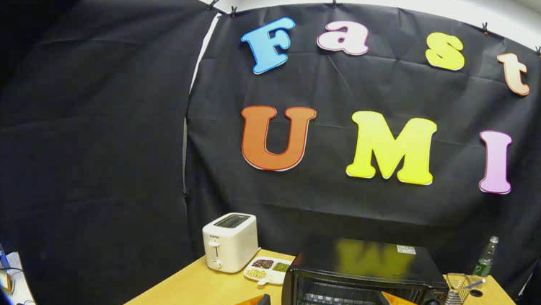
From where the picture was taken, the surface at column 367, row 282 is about 31.1 cm away.
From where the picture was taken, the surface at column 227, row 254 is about 59.7 cm away.
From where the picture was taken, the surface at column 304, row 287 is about 39.9 cm away.
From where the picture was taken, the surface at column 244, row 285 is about 53.9 cm away.
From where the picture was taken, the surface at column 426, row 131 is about 71.5 cm away.
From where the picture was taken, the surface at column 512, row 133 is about 55.1 cm away.
